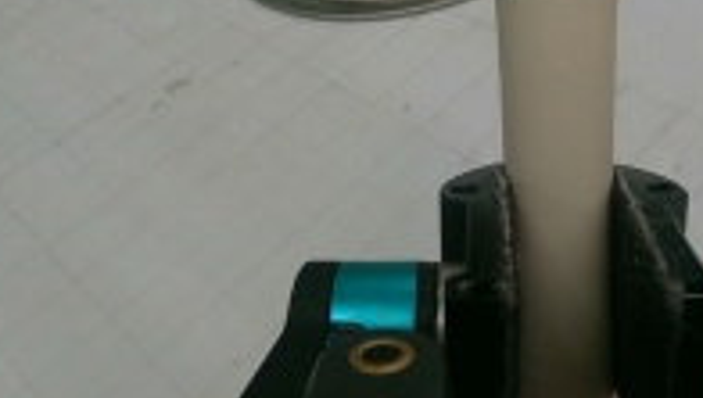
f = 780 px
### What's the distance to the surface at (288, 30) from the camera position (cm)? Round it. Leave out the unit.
28

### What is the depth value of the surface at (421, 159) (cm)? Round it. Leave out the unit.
22

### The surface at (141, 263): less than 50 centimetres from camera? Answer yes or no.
yes

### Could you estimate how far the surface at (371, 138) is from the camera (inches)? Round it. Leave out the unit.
9

